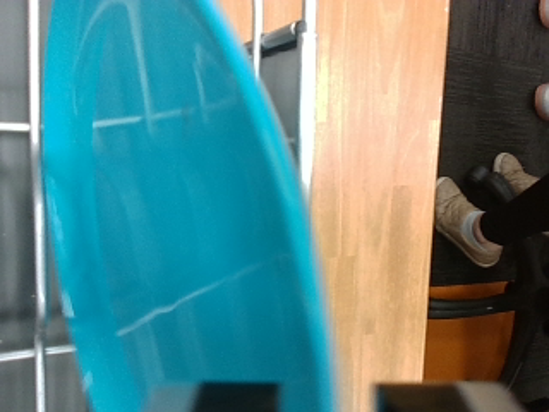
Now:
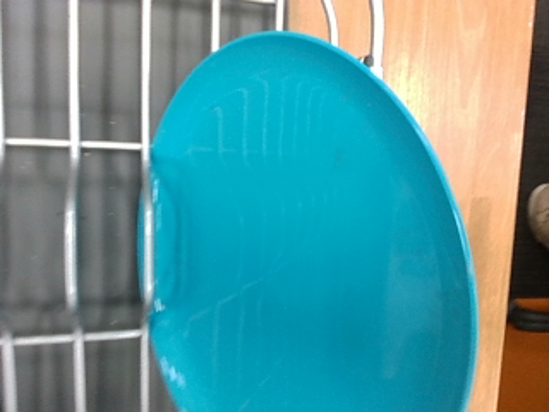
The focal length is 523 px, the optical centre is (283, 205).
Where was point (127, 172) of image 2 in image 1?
[14, 160]
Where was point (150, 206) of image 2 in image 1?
[42, 199]
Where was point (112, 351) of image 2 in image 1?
[0, 374]
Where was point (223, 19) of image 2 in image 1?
out of view
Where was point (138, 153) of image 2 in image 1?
[26, 136]
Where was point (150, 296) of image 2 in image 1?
[43, 308]
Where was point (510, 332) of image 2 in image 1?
hidden
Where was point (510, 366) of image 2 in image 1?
hidden
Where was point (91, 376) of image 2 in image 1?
out of view
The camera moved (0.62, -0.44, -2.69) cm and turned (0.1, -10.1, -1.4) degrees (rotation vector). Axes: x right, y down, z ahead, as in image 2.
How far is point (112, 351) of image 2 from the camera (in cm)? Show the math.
In image 1: (0, 374)
Lens distortion: small
With the camera's turn undone = (0, 374) rotated by (-0.1, 10.1, 1.4) degrees = (106, 357)
Shift in x = 106 − 112 = -6 px, too small to triangulate
Depth ≈ 26.8 cm
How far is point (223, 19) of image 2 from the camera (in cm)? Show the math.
In image 1: out of view, so can't triangulate
Depth ≈ 26.6 cm
